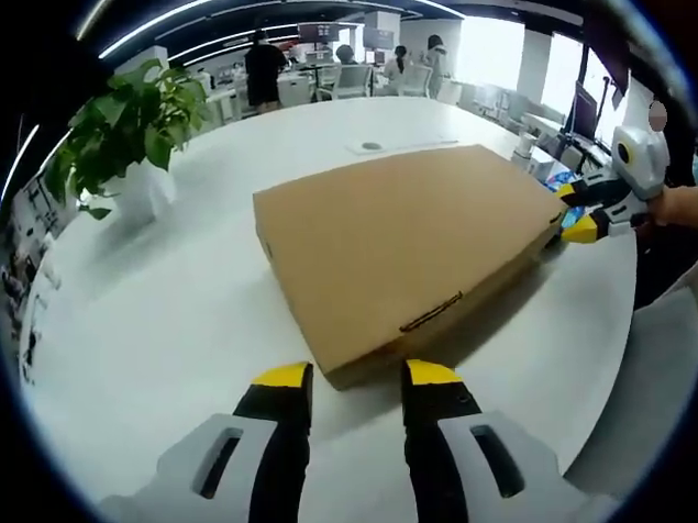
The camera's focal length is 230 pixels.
Is the spot at (288, 88) located more distant from the camera compared to the spot at (428, 124)?
[A] No
[B] Yes
B

What's the 3D distance the spot at (288, 88) to the spot at (445, 170)?
[A] 5623 millimeters
[B] 2965 millimeters
B

What's the camera's distance to the spot at (445, 170)?
[A] 377 millimeters
[B] 101 millimeters
[C] 195 millimeters
C

What's the depth to the spot at (373, 314)?
[A] 229 millimeters
[B] 50 millimeters
[C] 107 millimeters
[D] 492 millimeters
C

Any idea how far the spot at (373, 314) is from the spot at (329, 369)?
[A] 66 millimeters
[B] 131 millimeters
[C] 33 millimeters
C

